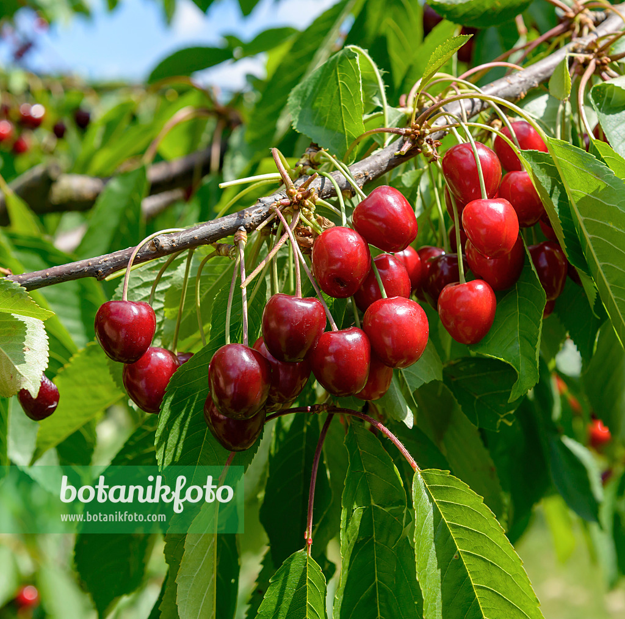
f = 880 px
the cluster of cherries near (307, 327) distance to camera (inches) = 11.1
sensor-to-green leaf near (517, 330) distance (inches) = 12.2
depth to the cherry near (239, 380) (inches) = 10.9
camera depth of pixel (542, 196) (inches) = 12.3
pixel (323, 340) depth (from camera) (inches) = 11.3
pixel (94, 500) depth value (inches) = 16.3
